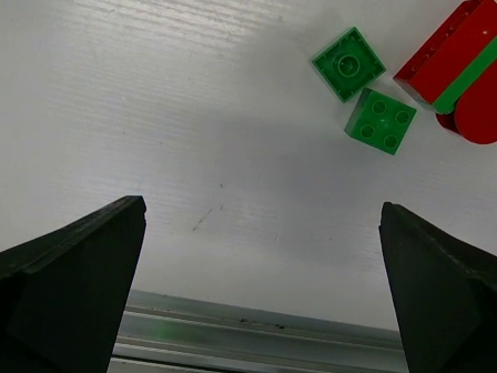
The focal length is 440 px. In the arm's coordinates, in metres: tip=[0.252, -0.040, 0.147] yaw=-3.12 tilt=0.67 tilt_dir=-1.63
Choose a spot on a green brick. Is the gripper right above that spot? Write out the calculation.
Green brick: at (347, 63)
Going straight down, the gripper lands at: (256, 141)
Gap right in the picture ≈ 0.054 m
Gap up in the picture ≈ 0.050 m
Picture right, in the arm's axes = (cos(yaw), sin(yaw)) = (cos(-3.12), sin(-3.12)) = (-1.000, -0.022)
Picture up, in the arm's axes = (-sin(yaw), cos(yaw)) = (0.022, -1.000)
Move = gap right × picture right + gap up × picture up = 0.054 × (-1.000, -0.022) + 0.050 × (0.022, -1.000) = (-0.053, -0.051) m
Goal = tip + move = (0.252, -0.040) + (-0.053, -0.051) = (0.199, -0.091) m
Distance to move = √((-0.053)² + (-0.051)²) = 0.074 m
Lined up (within 0.02 m)? 0.074 ≥ 0.02, so no
